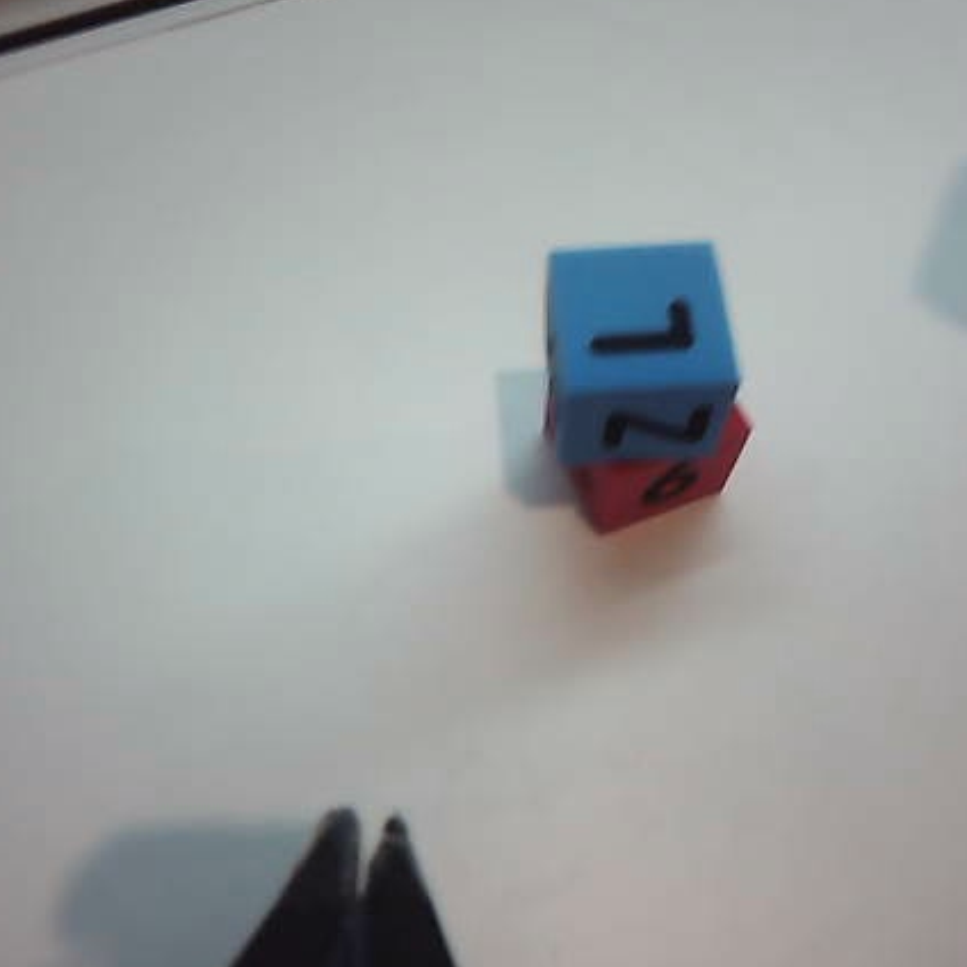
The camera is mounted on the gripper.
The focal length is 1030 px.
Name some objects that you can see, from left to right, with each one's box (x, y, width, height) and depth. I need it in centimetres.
blue cube: [547, 242, 192, 223]; 29.5 cm
red cube: [570, 406, 180, 125]; 34.5 cm

